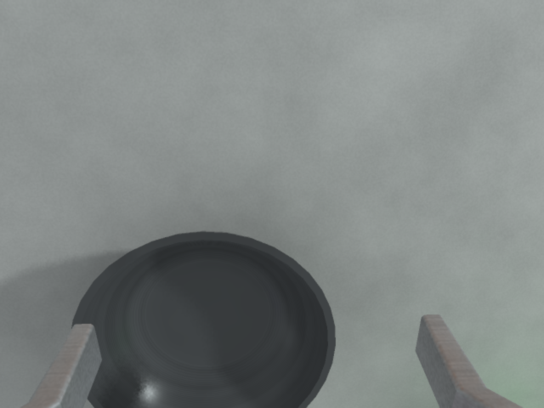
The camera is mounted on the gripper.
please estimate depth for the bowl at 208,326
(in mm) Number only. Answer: 197
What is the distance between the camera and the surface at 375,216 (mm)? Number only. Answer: 192
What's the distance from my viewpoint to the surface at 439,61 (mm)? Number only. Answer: 173
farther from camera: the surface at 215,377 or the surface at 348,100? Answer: surface at 215,377
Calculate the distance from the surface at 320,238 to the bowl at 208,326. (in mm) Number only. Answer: 60
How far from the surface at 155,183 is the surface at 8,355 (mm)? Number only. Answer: 100
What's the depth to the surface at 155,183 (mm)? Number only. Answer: 178
